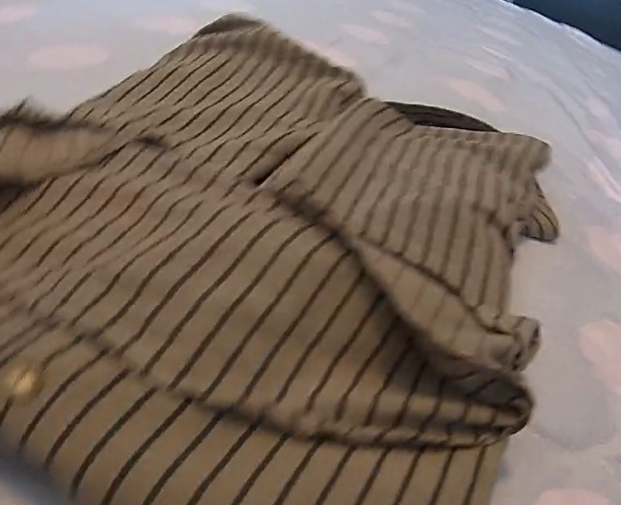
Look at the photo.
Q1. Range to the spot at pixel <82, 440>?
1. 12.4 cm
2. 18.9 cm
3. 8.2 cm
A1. 2.

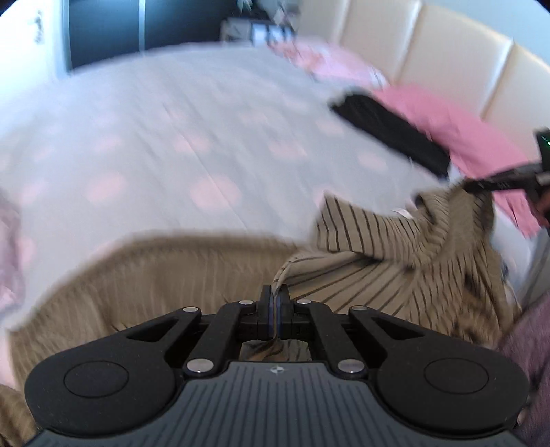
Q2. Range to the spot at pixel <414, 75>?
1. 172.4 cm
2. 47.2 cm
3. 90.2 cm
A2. 3.

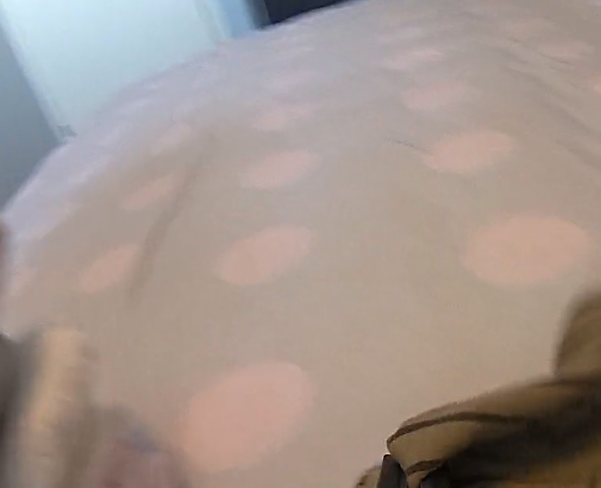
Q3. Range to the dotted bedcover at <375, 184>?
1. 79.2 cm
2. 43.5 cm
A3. 2.

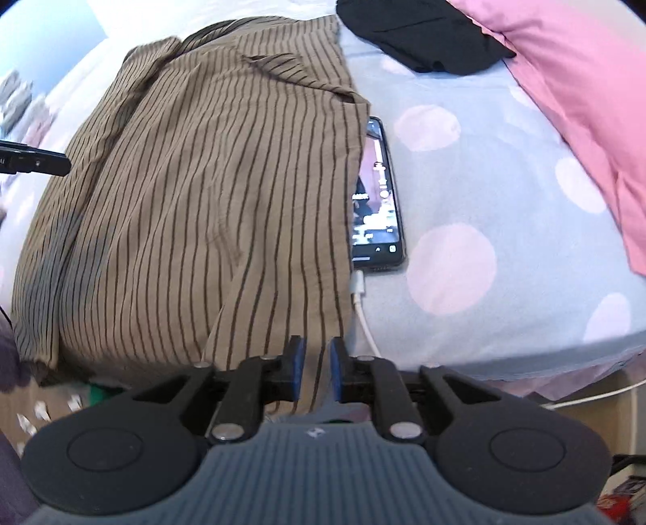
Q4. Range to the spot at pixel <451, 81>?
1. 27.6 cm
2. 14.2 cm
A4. 1.

